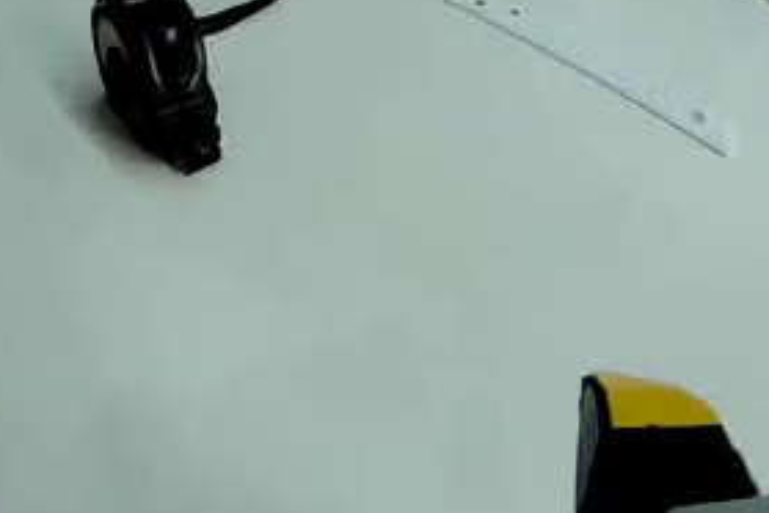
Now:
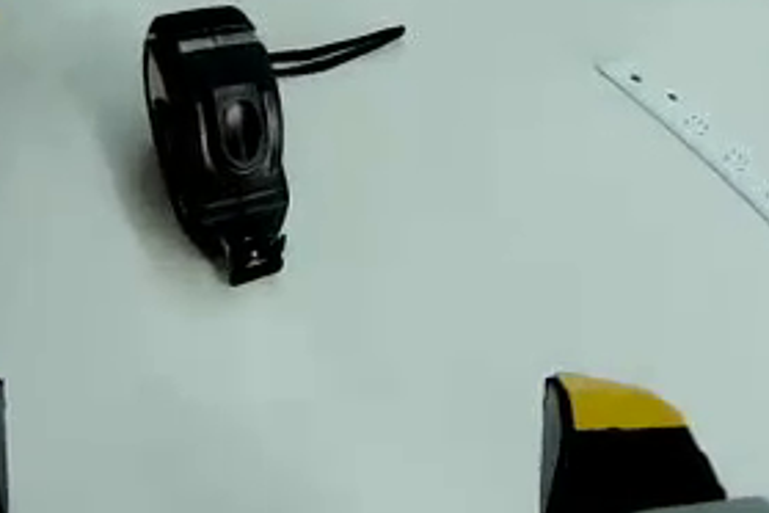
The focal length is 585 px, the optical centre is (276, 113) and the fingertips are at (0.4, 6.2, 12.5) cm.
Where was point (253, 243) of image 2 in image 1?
[197, 139]
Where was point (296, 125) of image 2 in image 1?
[214, 60]
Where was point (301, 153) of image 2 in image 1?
[220, 82]
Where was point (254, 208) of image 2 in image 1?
[195, 111]
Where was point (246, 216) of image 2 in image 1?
[190, 117]
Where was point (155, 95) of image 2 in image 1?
[107, 44]
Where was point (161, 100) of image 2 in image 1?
[113, 47]
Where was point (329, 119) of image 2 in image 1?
[235, 66]
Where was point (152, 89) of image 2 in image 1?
[104, 41]
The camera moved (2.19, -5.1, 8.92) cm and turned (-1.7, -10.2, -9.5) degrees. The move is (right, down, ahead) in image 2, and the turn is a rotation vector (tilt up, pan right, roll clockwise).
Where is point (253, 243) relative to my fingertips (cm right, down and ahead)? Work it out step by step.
Same point in image 1: (197, 139)
Lens distortion: small
Corrected for the turn = (197, 139) rotated by (1.7, 10.2, 9.5) degrees = (299, 117)
Shift in y = 117 - 243 = -126 px
Pixels from centre = 117 - 113 = 4 px
Depth = (focal length · move down - pixels from centre · move ahead) / shift = (585 · (-5.1) - 4 · 8.92) / (-126) = (-2983.5 - 35.68) / (-126) = -3019.18 / (-126) = 24.0 cm
Right of the camera = (x - centre x) · depth / focal length = (253 - 276) · 24.0 / 585 = -0.9 cm
Down from the camera = (y - centre y) · depth / focal length = (243 - 113) · 24.0 / 585 = 5.3 cm
Offset = (right, down, depth) - fingertips = (-0.9, 5.3, 24.0) - (0.4, 6.2, 12.5) = (-1.3, -0.9, 11.5) cm
Would the fingertips close on that exact spot? no
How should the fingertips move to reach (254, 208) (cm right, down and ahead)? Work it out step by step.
Same point in image 1: (195, 111)
Lens distortion: small
Corrected for the turn = (195, 111) rotated by (1.7, 10.2, 9.5) degrees = (302, 89)
Shift in y = 89 - 208 = -119 px
Pixels from centre = 89 - 113 = -24 px
Depth = (focal length · move down - pixels from centre · move ahead) / shift = (585 · (-5.1) - (-24) · 8.92) / (-119) = (-2983.5 - (-214.08)) / (-119) = -2769.42 / (-119) = 23.3 cm
Right of the camera = (x - centre x) · depth / focal length = (254 - 276) · 23.3 / 585 = -0.9 cm
Down from the camera = (y - centre y) · depth / focal length = (208 - 113) · 23.3 / 585 = 3.8 cm
Offset = (right, down, depth) - fingertips = (-0.9, 3.8, 23.3) - (0.4, 6.2, 12.5) = (-1.3, -2.4, 10.8) cm
Would the fingertips close on that exact spot? no
